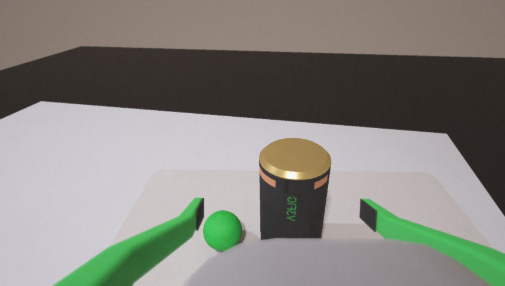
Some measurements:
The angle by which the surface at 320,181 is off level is 90 deg.
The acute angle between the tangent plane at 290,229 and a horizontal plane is 90 deg.
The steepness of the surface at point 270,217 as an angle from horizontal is 90 deg.
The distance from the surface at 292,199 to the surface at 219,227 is 4 inches.
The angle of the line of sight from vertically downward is 60 deg.
